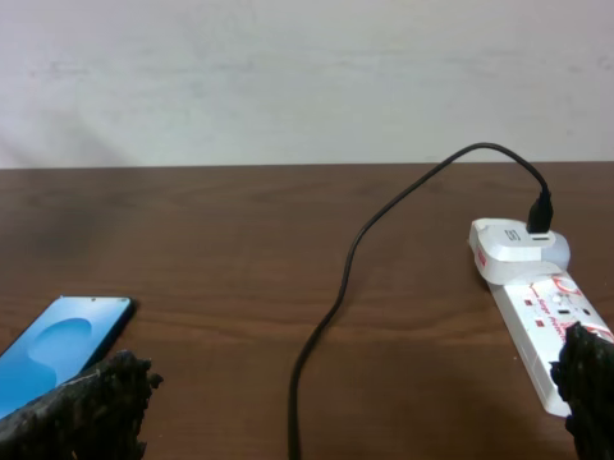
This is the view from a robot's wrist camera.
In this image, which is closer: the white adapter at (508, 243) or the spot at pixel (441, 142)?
The white adapter at (508, 243)
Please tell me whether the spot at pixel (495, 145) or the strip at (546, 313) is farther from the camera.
The spot at pixel (495, 145)
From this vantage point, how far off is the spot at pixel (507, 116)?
Roughly 0.545 m
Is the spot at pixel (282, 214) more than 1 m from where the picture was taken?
Nope
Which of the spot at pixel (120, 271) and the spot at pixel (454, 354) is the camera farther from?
The spot at pixel (120, 271)
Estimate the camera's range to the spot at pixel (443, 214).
Roughly 0.471 m
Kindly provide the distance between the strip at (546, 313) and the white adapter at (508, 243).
Roughly 0.059 m
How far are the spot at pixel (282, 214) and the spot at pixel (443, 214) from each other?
Roughly 0.188 m
